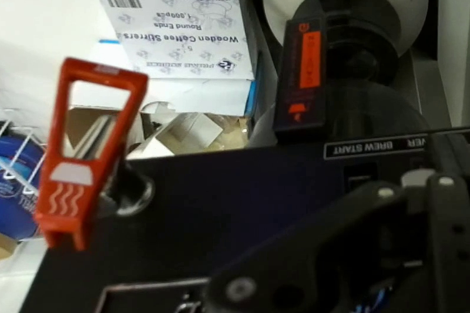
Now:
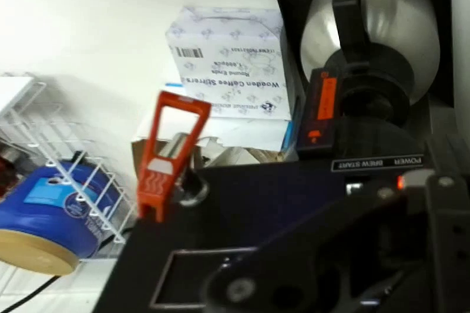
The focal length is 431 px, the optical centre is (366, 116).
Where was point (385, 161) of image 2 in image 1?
[395, 142]
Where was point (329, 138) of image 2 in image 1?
[319, 115]
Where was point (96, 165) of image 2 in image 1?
[25, 136]
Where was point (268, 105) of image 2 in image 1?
[226, 64]
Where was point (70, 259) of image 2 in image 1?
[5, 243]
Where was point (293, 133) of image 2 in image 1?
[258, 95]
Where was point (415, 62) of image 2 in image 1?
[401, 9]
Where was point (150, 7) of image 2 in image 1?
out of view
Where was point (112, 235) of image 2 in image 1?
hidden
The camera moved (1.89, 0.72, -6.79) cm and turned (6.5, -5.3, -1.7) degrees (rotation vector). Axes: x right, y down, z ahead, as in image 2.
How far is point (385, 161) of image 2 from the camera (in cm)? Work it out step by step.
In image 1: (395, 142)
Lens distortion: small
With the camera's turn undone = (395, 142) rotated by (-6.5, 5.3, 1.7) degrees = (435, 194)
Disparity in x = 435 - 385 = 50 px
Pixels from centre = 435 - 366 = 69 px
Depth = (focal length · move right - pixels from centre · move ahead) / disparity = (431 · 1.89 - 69 · (-6.79)) / 50 = (814.59 - (-468.51)) / 50 = 1283.1 / 50 = 25.7 cm
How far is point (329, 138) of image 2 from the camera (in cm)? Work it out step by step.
In image 1: (319, 115)
Lens distortion: small
With the camera's turn undone = (319, 115) rotated by (-6.5, 5.3, 1.7) degrees = (358, 163)
Disparity in x = 358 - 329 = 29 px
Pixels from centre = 358 - 366 = -8 px
Depth = (focal length · move right - pixels from centre · move ahead) / disparity = (431 · 1.89 - (-8) · (-6.79)) / 29 = (814.59 - 54.32) / 29 = 760.27 / 29 = 26.2 cm
